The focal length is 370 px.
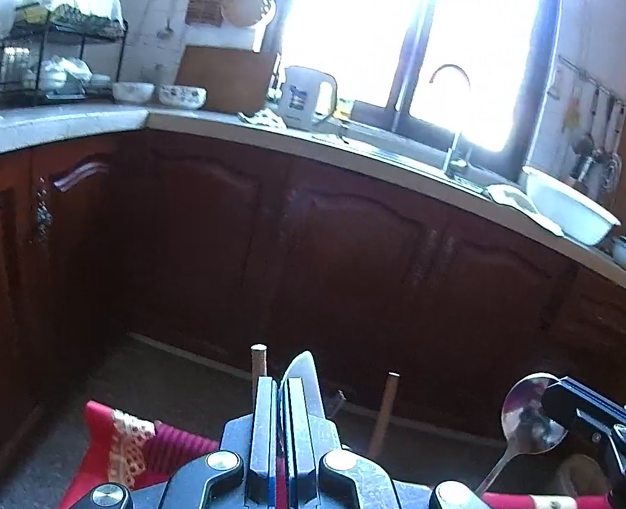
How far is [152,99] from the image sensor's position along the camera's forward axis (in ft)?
3.623

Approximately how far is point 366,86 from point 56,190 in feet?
3.901

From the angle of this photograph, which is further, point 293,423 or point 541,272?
point 541,272

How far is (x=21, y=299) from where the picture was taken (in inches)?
21.96

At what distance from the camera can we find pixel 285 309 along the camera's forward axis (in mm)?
1004

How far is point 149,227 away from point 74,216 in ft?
0.905

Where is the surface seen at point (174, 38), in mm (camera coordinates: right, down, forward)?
(-537, -922, 1262)

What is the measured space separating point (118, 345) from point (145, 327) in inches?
4.54

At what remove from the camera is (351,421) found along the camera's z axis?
1077mm

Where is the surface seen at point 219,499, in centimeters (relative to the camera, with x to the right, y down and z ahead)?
(-1.9, 5.2, 6.4)

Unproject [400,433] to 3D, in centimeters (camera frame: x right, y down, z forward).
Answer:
(30.2, 57.4, 108.2)

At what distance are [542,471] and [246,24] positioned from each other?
202.5cm

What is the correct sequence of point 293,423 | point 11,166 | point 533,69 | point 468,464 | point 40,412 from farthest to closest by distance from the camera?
point 533,69 > point 468,464 > point 40,412 > point 11,166 > point 293,423

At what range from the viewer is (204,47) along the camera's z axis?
4.162ft

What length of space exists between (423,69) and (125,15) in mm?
1274

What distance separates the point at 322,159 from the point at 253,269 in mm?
344

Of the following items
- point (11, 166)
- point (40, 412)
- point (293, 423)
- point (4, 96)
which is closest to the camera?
point (293, 423)

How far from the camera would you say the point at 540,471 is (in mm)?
1007

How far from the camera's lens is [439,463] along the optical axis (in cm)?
99.6

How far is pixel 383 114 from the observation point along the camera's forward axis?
136.9 centimetres

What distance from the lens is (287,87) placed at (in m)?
1.153

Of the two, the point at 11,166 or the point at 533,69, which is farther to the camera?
the point at 533,69

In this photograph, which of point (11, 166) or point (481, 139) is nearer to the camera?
point (11, 166)
